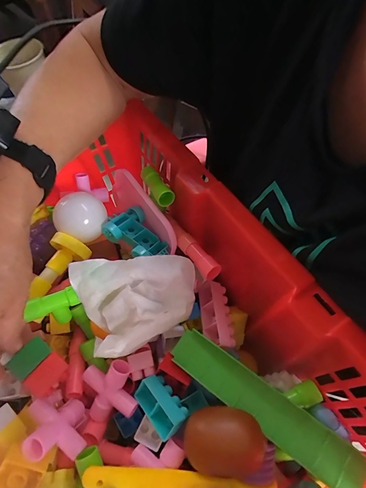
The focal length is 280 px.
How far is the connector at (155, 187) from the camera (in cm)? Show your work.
Edge pixels: (141, 170), (170, 205)
Real size ≈ 4.9 cm
Size in the image = √((170 - 141)² + (205 - 170)²) = 45 px
Distance = focal length · real size / size in the image = 280 · 4.9 / 45 = 30.5 cm
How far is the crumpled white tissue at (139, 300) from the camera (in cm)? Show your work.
Edge pixels: (69, 279), (195, 279)
Real size ≈ 11.8 cm
Size in the image = 195 - 69 = 126 px
Distance = focal length · real size / size in the image = 280 · 11.8 / 126 = 26.2 cm
